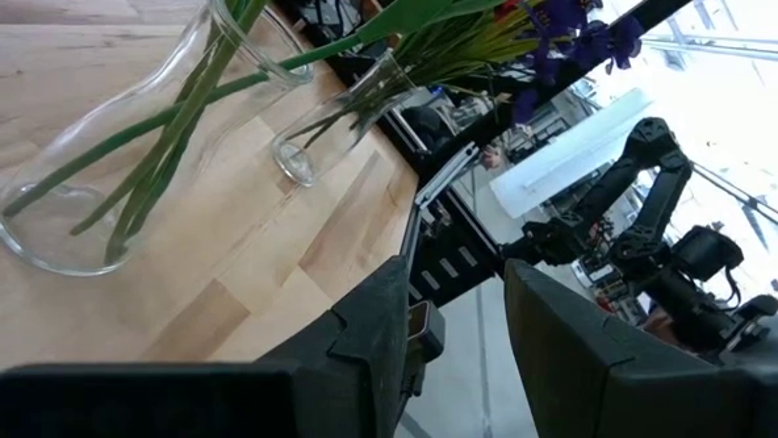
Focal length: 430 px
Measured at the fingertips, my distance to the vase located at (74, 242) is 0.187 m.
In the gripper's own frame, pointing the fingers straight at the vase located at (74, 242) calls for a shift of 0.169 m to the left and 0.025 m down.
